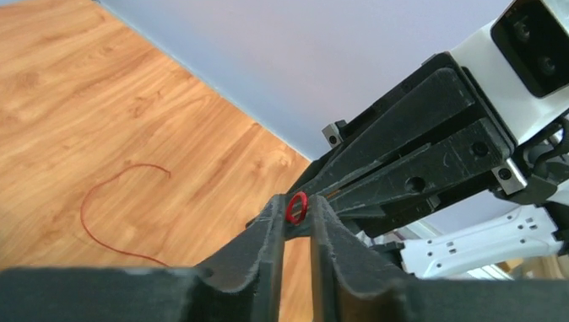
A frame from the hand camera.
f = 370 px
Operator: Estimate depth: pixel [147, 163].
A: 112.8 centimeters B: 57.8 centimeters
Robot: B
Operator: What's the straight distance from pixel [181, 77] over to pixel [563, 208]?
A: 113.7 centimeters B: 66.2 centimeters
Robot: B
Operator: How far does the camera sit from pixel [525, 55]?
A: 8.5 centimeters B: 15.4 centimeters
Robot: B
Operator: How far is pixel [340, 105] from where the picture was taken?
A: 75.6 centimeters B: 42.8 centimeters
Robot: A
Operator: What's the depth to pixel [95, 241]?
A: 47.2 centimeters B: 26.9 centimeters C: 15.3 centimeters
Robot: A
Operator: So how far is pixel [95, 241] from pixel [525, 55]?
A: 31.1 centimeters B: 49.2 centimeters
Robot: B
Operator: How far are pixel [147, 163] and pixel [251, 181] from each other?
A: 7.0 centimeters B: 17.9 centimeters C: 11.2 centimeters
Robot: B
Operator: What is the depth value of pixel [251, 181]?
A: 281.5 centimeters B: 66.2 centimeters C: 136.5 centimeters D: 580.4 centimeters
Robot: B
